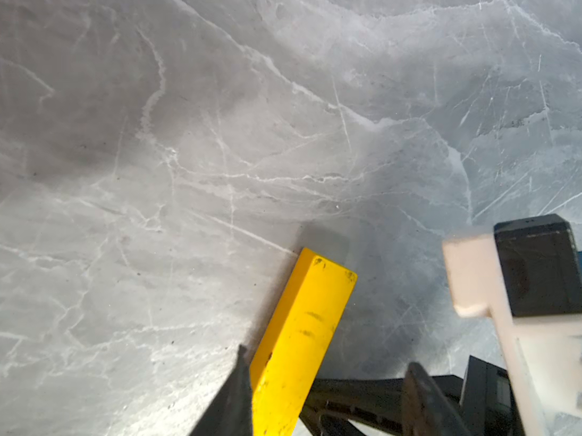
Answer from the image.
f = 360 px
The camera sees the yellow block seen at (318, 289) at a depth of 17.5 cm.
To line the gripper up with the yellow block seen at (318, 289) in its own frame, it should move 0.6 cm left and 3.5 cm down.
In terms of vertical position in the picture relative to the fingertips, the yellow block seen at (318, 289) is further up.
